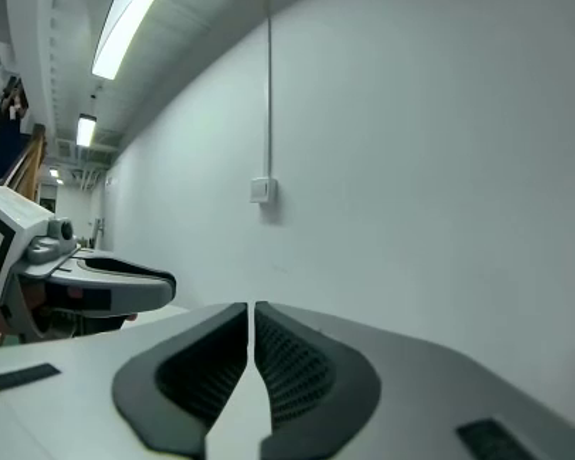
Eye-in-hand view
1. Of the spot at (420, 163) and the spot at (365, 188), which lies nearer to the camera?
The spot at (420, 163)
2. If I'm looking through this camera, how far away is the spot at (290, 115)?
0.678 m
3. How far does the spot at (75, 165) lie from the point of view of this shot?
2.664 m
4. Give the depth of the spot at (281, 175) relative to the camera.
0.707 m
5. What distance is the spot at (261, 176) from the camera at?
0.758 m
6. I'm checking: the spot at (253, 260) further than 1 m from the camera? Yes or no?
No
